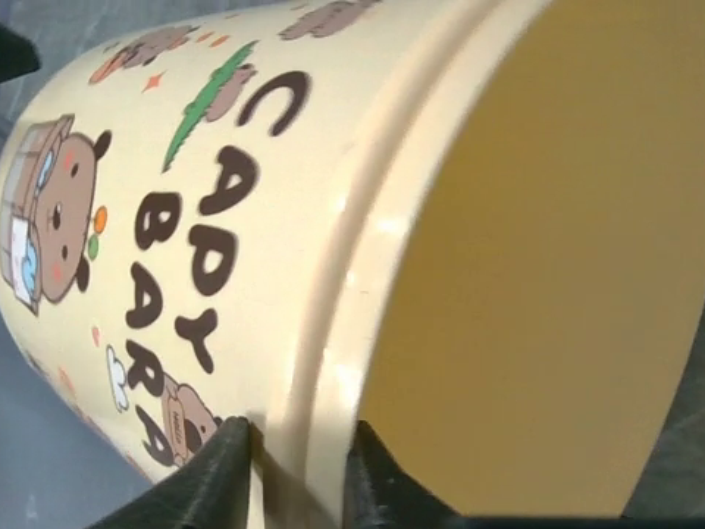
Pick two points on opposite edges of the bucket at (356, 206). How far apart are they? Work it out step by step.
Real span ≈ 26.2 cm
Opposite edges: (15, 339), (691, 339)
Apparent span = 691 − 15 = 676 px
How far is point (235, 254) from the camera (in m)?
0.142
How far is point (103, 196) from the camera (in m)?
0.190
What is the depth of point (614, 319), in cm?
22.8
